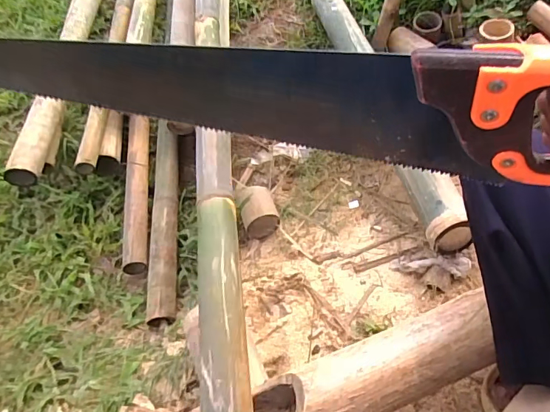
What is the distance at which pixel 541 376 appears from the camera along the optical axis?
0.507 metres

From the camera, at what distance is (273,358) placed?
752mm

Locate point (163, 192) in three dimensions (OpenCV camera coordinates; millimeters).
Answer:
(-217, -35, 963)

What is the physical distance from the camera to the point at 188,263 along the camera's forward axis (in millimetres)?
904

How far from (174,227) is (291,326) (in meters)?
0.325

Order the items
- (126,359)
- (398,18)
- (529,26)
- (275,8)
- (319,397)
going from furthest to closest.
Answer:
(275,8)
(398,18)
(529,26)
(126,359)
(319,397)

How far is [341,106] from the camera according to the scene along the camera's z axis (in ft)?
0.991

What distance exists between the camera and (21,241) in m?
1.060

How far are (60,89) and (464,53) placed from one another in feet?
0.946

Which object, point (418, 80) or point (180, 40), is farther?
point (180, 40)

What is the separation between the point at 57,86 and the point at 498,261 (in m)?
0.504

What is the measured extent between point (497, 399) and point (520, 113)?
472mm

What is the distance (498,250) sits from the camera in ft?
1.728

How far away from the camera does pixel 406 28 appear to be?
3.332 ft

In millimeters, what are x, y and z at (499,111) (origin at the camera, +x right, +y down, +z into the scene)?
(147, -61, 259)

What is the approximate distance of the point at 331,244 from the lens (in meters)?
0.850

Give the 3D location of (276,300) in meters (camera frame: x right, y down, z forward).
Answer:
(0.012, 0.158, 0.791)

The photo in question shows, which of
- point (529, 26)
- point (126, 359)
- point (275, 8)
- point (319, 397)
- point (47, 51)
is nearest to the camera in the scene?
point (47, 51)

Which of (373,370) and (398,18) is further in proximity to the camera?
(398,18)

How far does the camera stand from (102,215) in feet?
3.418

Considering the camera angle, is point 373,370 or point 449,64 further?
point 373,370

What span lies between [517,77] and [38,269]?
3.242 ft

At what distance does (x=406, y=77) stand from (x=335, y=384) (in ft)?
1.329
